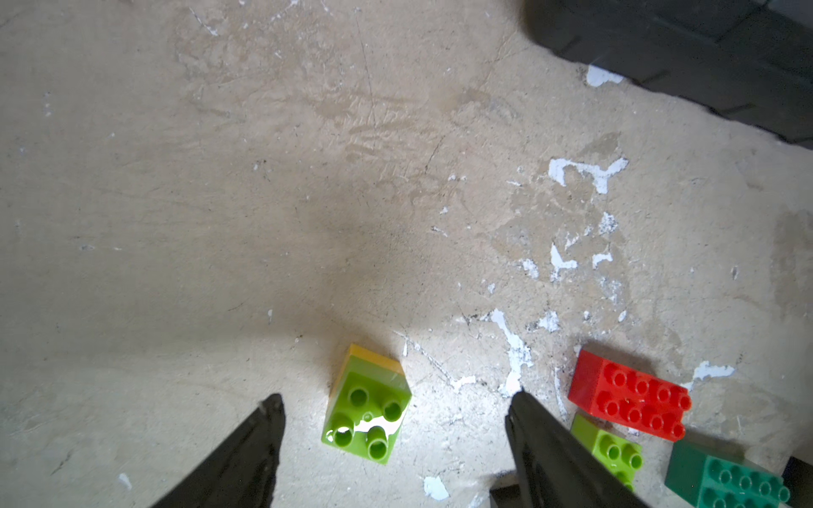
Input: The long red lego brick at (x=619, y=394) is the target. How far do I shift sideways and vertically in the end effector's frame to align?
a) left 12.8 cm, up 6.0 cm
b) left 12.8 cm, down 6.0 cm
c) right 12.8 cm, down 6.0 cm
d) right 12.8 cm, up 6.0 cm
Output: c
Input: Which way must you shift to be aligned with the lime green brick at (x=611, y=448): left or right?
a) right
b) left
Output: a
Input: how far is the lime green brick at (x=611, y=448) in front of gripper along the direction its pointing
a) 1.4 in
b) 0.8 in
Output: a
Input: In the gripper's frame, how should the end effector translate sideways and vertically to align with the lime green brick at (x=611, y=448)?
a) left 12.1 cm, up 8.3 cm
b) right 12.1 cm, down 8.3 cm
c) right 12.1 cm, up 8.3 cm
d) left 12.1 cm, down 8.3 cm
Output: b
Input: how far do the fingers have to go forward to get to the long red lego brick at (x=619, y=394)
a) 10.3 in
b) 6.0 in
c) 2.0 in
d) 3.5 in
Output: c
